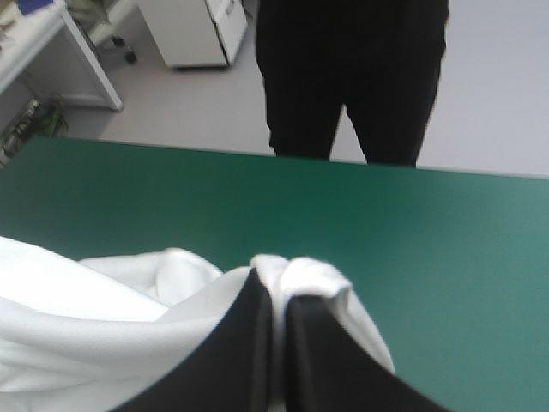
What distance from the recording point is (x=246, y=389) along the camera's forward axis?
2.53 inches

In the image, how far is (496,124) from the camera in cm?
177.8

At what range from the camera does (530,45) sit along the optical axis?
202.9 cm

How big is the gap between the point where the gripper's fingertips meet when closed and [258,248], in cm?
55.0

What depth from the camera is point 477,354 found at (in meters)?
0.512

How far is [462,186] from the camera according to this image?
665 millimetres

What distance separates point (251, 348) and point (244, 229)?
2.043 feet

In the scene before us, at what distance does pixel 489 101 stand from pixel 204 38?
4.928 feet

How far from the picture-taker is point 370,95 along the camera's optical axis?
35.20 inches

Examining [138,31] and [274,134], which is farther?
[138,31]

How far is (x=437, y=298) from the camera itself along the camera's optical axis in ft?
1.851

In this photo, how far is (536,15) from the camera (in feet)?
7.081

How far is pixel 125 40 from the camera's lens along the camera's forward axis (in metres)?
3.018

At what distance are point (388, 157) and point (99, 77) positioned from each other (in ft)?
6.175

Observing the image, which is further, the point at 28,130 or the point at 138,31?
the point at 138,31

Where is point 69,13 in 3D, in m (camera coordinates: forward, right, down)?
(2.098, -1.002, -0.847)

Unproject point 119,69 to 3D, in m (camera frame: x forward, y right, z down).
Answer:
(2.789, -1.005, -0.765)

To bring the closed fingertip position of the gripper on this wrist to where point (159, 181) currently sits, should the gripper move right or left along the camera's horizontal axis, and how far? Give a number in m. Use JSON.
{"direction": "left", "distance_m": 0.218}

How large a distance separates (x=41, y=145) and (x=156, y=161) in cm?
31.5

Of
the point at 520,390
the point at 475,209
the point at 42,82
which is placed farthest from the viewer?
the point at 42,82

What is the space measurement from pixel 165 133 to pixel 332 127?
146.8 centimetres

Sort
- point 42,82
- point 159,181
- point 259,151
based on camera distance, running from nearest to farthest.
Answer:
point 159,181
point 259,151
point 42,82

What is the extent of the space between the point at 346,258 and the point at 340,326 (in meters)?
0.553

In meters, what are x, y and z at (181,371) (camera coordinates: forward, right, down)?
(0.070, -0.015, 0.031)

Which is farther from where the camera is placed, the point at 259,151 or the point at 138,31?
the point at 138,31

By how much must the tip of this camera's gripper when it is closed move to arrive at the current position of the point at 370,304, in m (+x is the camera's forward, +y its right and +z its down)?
(0.454, 0.129, 0.128)

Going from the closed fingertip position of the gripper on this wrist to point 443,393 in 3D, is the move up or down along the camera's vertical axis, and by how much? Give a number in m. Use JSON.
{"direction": "down", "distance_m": 0.207}
